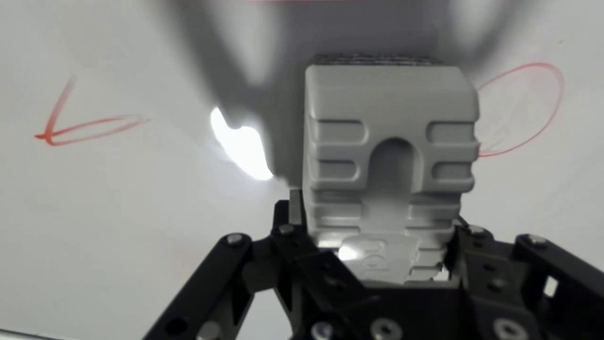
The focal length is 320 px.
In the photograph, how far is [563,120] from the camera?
16.7 centimetres

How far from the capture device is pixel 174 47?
0.426 feet

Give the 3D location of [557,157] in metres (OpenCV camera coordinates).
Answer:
(0.149, -0.007, 0.184)

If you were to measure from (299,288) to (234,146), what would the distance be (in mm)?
88

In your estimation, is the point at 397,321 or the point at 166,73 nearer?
the point at 397,321

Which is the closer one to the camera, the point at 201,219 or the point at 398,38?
the point at 398,38

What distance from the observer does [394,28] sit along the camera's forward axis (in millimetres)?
128

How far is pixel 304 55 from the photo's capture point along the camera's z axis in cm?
13.5

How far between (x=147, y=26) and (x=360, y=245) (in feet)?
0.388

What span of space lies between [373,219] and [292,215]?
0.110 ft

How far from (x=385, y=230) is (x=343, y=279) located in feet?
0.134

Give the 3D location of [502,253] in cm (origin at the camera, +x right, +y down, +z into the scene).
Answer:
(7.4, 3.1, 11.7)

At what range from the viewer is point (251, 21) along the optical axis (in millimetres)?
125

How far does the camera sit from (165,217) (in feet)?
0.625

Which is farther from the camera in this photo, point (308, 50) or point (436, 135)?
point (308, 50)

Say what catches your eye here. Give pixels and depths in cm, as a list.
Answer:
- pointed red stroke [49,135]: 15.1 cm

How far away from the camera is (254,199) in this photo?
18.7 cm

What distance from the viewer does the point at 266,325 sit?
28.8 cm
